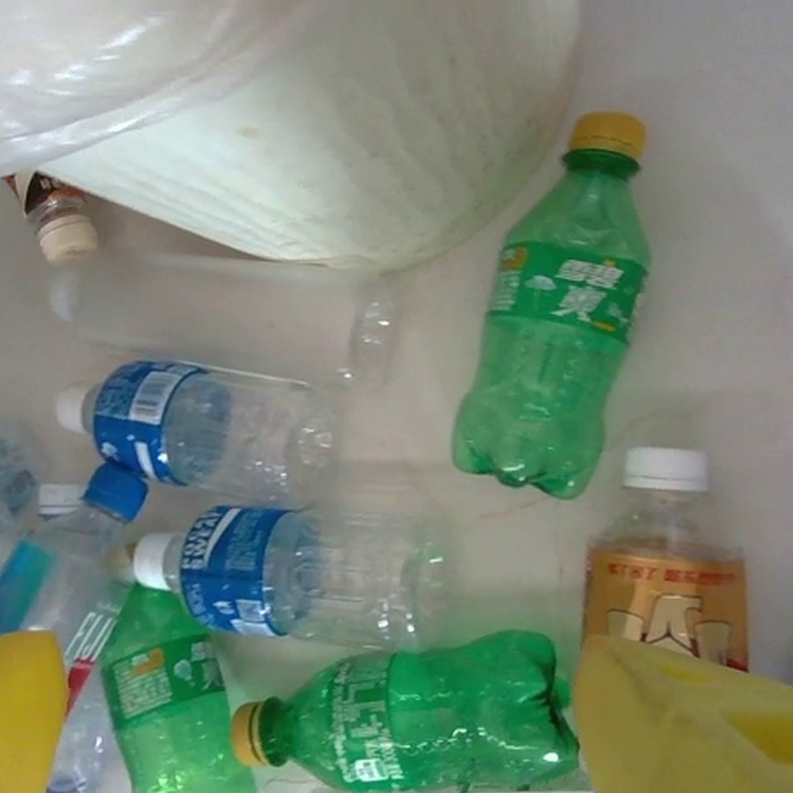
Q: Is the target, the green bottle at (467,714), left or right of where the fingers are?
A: Right.
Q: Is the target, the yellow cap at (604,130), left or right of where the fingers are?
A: Right.
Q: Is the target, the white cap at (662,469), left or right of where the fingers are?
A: Right.
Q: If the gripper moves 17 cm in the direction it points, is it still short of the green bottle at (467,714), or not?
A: No.
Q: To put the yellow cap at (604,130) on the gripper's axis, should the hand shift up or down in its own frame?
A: Up.
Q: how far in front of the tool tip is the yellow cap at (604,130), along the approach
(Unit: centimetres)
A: 23.9 cm.
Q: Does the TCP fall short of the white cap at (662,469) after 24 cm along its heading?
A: No.
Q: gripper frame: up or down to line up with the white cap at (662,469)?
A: Down.
